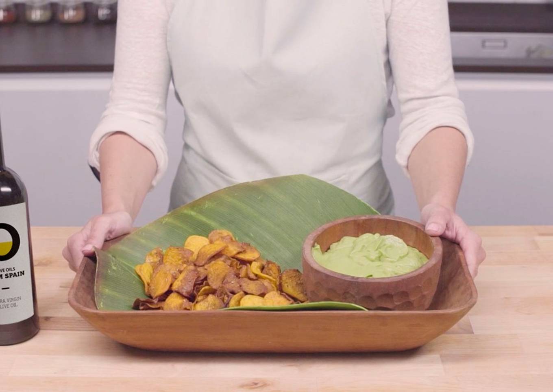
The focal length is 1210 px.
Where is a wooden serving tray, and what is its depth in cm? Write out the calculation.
Position in the image: (284, 323)
Edge pixels: (71, 306), (469, 309)
Size in pixels = √((469 − 71)² + (309 − 306)²) = 398 px
True size ≈ 44.0 cm
Distance from the camera = focal length × true size ÷ size in pixels = 1210 × 44.0 ÷ 398 = 133.8 cm
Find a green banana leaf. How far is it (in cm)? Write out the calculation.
Position in the image: (231, 212)
Edge pixels: (96, 270), (351, 194)
Size in pixels = √((351 − 96)² + (270 − 194)²) = 266 px
True size ≈ 34.5 cm
Distance from the camera = focal length × true size ÷ size in pixels = 1210 × 34.5 ÷ 266 = 156.9 cm
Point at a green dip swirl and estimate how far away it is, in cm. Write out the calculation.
Position in the image: (370, 256)
Edge pixels: (311, 253), (427, 258)
Size in pixels = √((427 − 311)² + (258 − 253)²) = 116 px
True size ≈ 13.4 cm
Distance from the camera = focal length × true size ÷ size in pixels = 1210 × 13.4 ÷ 116 = 139.8 cm
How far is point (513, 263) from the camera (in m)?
1.653
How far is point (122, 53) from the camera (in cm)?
183.9
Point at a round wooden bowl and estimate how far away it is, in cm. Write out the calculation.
Position in the image: (374, 288)
Edge pixels: (302, 262), (439, 269)
Size in pixels = √((439 − 302)² + (269 − 262)²) = 137 px
True size ≈ 15.3 cm
Distance from the camera = focal length × true size ÷ size in pixels = 1210 × 15.3 ÷ 137 = 135.1 cm
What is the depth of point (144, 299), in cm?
139.3
